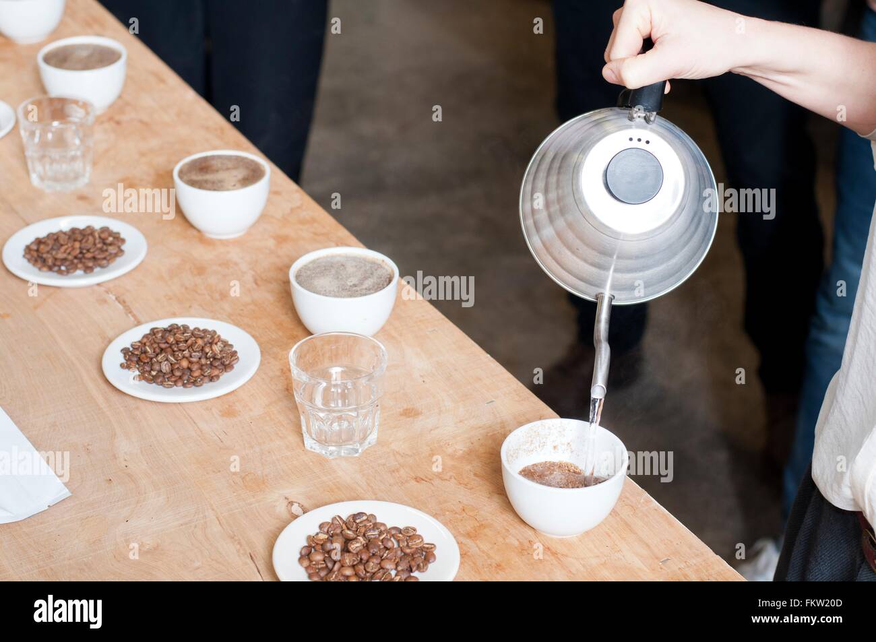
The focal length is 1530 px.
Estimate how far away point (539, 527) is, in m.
1.22
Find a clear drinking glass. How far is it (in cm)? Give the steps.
Pixel: (338, 391)
Edges: (337, 332), (340, 455)
Size in the image = √((340 − 337)² + (455 − 332)²) = 123 px
Real size ≈ 10.5 cm
Distance = focal length × real size ÷ size in the image = 1530 × 10.5 ÷ 123 = 130.6 cm
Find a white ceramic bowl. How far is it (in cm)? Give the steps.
Pixel: (561, 499)
Edges: (502, 448), (616, 500)
Size in the image = √((616 − 502)² + (500 − 448)²) = 125 px
Real size ≈ 10.0 cm
Distance = focal length × real size ÷ size in the image = 1530 × 10.0 ÷ 125 = 122.4 cm
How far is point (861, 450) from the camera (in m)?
1.30
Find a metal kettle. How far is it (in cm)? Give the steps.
Pixel: (618, 211)
Edges: (591, 422), (636, 90)
Size in the image = √((636 − 591)² + (422 − 90)²) = 335 px
Real size ≈ 25.8 cm
Distance = focal length × real size ÷ size in the image = 1530 × 25.8 ÷ 335 = 117.8 cm
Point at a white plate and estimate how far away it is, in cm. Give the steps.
Pixel: (385, 517)
Edges: (277, 537), (455, 541)
Size in the image = √((455 − 277)² + (541 − 537)²) = 178 px
Real size ≈ 14.1 cm
Distance = focal length × real size ÷ size in the image = 1530 × 14.1 ÷ 178 = 121.2 cm
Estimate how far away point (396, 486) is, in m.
1.27
